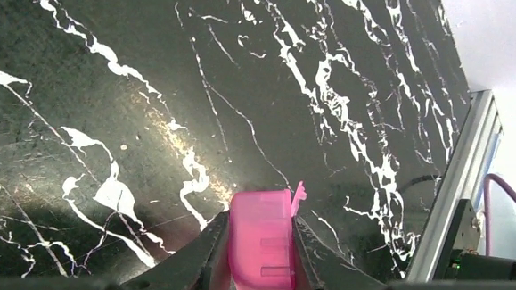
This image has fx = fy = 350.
<question>Give me the fingertip distance to the pill box at [263, 264]. Report lengths in centimeters.</question>
<answer>3.3</answer>
